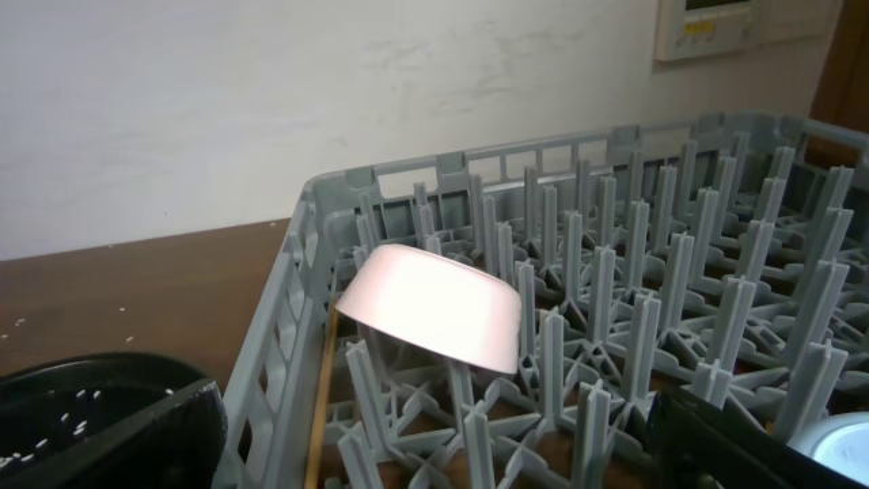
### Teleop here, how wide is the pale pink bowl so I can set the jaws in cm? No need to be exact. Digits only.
5

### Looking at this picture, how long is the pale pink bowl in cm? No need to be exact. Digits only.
10

